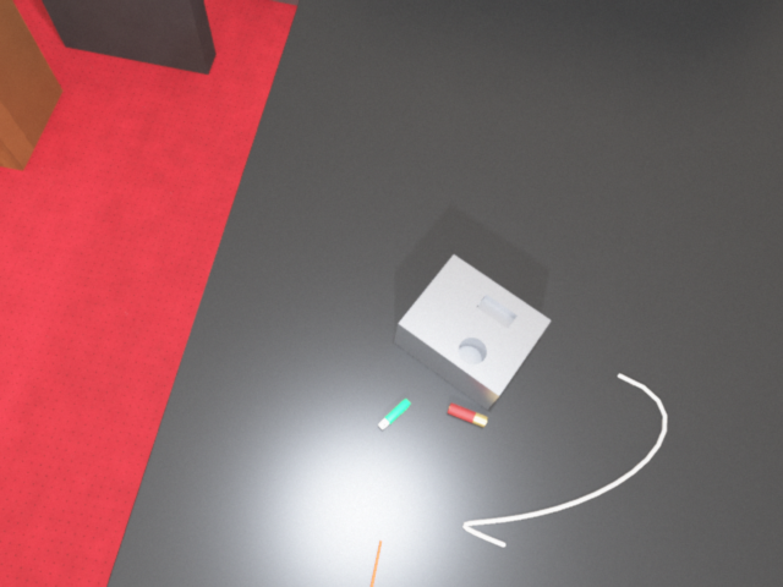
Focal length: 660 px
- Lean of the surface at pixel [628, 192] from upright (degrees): 90
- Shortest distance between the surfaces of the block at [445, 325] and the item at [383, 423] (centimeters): 5.6
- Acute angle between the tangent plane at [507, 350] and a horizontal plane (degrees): 0
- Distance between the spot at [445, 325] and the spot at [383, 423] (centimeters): 14.6
